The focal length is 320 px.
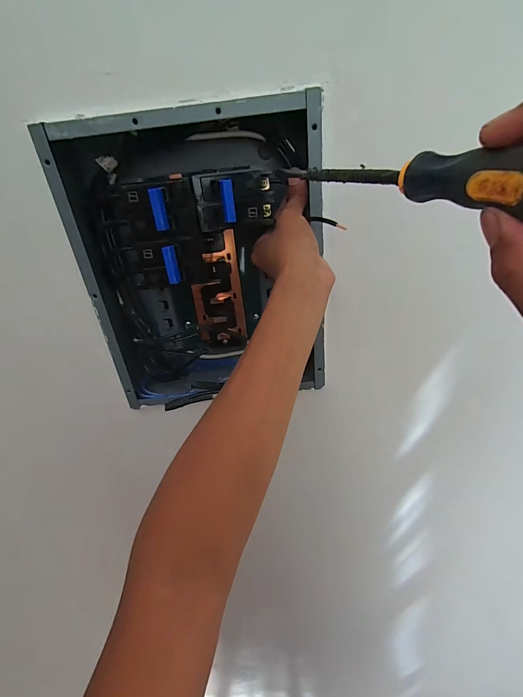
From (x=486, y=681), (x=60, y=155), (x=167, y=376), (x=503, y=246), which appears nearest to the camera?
(x=503, y=246)

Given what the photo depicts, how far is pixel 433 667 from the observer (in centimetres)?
123.9

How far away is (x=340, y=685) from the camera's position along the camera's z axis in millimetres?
1202

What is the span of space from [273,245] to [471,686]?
176.4cm

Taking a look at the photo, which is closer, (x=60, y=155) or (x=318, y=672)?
(x=60, y=155)

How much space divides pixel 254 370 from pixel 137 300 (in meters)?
0.226

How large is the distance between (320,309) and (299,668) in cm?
157.4

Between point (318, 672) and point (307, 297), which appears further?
point (318, 672)

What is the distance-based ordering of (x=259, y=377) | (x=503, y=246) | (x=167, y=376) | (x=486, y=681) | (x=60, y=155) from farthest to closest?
(x=486, y=681), (x=167, y=376), (x=60, y=155), (x=259, y=377), (x=503, y=246)

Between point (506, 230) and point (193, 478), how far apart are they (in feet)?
0.736

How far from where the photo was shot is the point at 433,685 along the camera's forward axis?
121.1 cm

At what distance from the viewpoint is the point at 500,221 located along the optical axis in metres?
0.130

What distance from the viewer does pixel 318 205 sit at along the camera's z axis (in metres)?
0.309

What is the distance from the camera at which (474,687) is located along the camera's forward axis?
1156 mm

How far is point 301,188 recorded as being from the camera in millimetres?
319

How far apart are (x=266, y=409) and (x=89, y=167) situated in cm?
30.1

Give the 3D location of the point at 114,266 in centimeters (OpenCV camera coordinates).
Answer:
(-17.2, -9.6, 37.1)

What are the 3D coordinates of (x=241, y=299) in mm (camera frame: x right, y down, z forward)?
(-26, -65, 418)

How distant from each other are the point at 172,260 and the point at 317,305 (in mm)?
147

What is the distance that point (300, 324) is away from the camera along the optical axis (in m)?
0.268

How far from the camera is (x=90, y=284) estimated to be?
0.335 metres

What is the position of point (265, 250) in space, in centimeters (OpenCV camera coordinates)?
(0.4, -9.6, 31.2)

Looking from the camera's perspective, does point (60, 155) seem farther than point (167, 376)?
No
